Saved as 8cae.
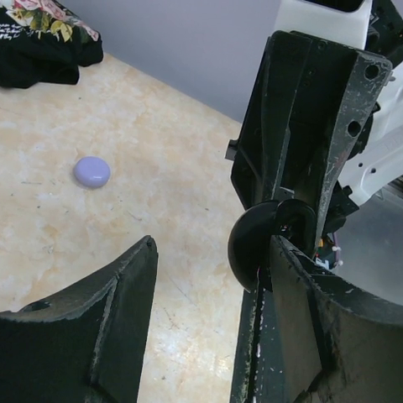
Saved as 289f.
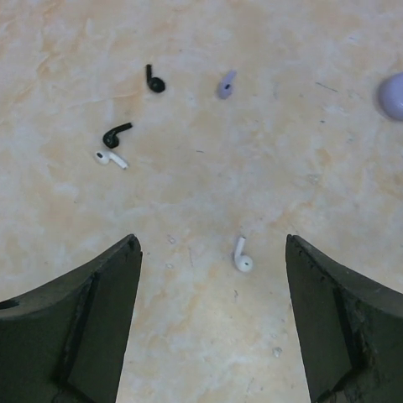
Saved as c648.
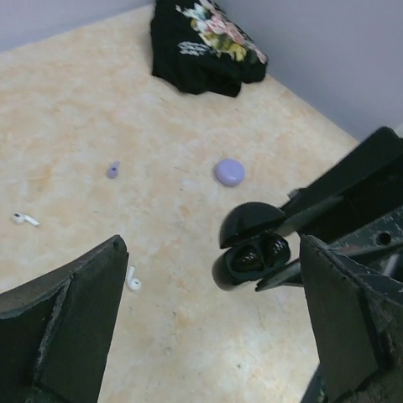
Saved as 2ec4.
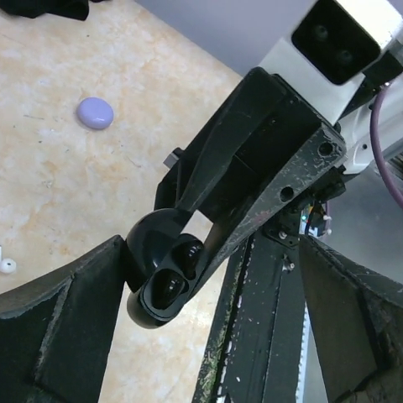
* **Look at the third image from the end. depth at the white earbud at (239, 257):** 310 millimeters
